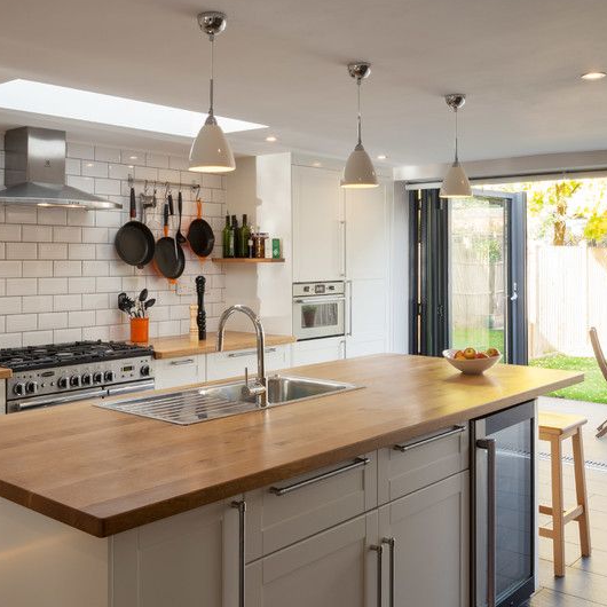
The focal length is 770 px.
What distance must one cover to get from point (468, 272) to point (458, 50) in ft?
13.7

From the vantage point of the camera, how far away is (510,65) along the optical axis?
329cm

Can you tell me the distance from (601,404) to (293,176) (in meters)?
4.43

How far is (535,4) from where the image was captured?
250 centimetres

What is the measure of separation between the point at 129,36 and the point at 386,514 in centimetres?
187

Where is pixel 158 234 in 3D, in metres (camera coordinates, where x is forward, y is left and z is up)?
(5.25, 1.00, 0.47)

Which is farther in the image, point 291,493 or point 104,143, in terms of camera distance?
point 104,143

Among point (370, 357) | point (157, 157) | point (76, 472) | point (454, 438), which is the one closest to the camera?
point (76, 472)

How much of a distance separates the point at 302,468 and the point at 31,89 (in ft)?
9.44

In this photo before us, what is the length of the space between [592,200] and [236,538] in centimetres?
808

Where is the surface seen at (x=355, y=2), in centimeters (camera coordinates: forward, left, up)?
(246, -16, 95)

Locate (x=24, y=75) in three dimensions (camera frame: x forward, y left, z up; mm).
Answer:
(3239, 1190, 973)

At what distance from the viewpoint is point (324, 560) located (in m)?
2.15

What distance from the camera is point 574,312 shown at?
9.69 metres

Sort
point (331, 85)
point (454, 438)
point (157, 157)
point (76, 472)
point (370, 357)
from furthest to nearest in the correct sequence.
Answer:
point (157, 157)
point (370, 357)
point (331, 85)
point (454, 438)
point (76, 472)

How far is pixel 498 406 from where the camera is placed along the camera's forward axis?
2.99 metres

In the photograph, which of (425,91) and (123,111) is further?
(123,111)

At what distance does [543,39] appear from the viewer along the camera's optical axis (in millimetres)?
2910

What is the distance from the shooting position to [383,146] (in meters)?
5.44

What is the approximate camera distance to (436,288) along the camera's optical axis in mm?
6876

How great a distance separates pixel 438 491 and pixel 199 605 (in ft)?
3.74

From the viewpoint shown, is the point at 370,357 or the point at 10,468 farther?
the point at 370,357

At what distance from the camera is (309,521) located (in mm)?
2100
